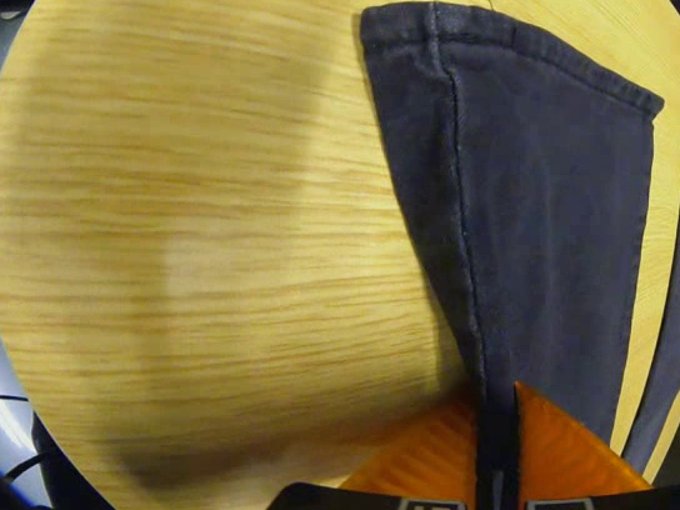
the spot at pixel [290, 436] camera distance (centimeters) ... 11
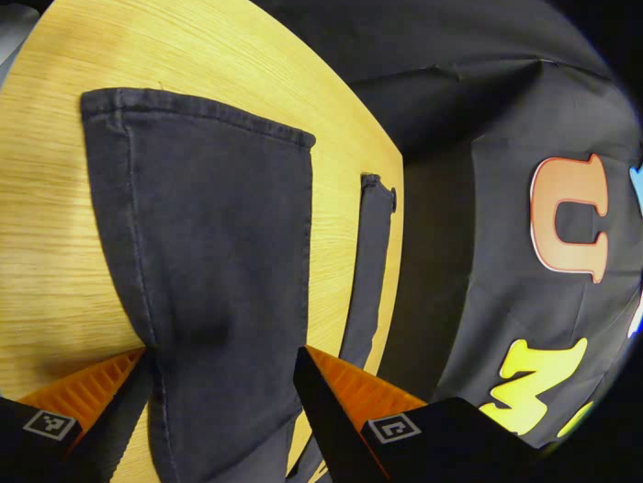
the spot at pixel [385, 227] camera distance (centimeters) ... 52
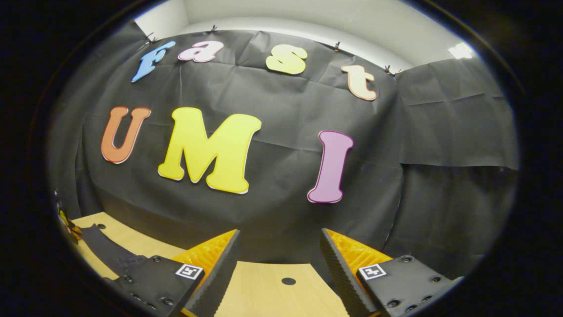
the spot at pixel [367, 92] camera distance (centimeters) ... 68
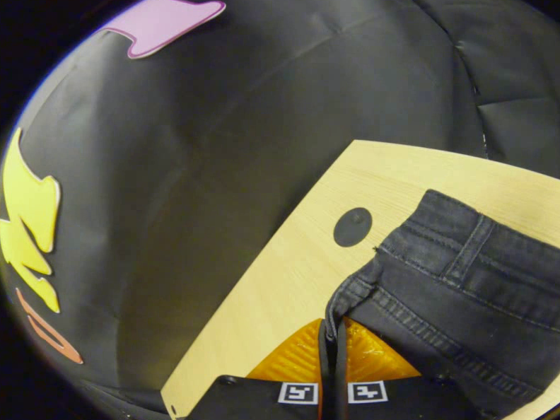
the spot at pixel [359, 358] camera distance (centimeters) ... 8
